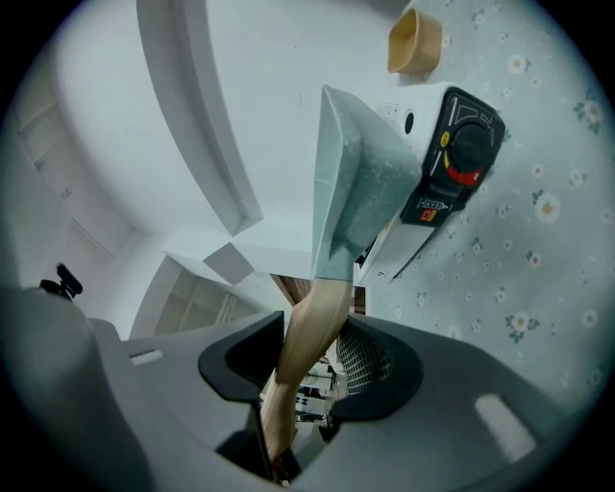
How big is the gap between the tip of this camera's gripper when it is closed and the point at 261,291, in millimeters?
2099

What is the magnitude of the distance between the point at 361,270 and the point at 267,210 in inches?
28.16

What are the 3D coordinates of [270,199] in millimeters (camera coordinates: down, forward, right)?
(-238, 749, -204)

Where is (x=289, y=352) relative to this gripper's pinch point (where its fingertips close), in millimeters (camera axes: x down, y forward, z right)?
(17, -27, -5)

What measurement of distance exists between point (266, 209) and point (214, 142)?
0.437m

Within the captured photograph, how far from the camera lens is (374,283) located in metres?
0.258

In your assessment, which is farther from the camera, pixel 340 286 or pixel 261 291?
pixel 261 291

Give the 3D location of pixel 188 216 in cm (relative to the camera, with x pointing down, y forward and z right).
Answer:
(-16.4, 73.0, -73.2)

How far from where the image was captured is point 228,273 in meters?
0.947

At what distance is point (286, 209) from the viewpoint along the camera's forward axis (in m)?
0.783

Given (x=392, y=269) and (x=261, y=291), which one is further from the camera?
(x=261, y=291)

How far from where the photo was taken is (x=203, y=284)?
7.864ft

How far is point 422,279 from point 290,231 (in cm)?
70.8

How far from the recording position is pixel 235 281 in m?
1.050

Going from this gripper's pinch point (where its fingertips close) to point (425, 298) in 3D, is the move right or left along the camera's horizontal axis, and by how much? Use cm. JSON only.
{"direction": "right", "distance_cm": 16.2}

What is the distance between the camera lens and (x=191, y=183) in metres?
0.507

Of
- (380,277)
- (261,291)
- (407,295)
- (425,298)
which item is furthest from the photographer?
(261,291)

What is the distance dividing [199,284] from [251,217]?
7.853 ft

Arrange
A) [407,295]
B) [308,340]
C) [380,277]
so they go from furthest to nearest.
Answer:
1. [380,277]
2. [407,295]
3. [308,340]

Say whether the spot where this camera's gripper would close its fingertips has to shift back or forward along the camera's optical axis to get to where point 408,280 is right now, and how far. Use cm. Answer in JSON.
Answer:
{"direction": "forward", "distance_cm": 9.5}

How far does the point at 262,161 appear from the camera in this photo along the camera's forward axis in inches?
22.62

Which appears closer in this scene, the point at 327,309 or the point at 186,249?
the point at 327,309

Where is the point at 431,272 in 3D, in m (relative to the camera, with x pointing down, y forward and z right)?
(0.037, 0.150, 0.158)

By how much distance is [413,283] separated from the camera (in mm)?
187

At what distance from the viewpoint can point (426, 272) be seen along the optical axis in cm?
16.1

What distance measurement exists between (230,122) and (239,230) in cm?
58.7
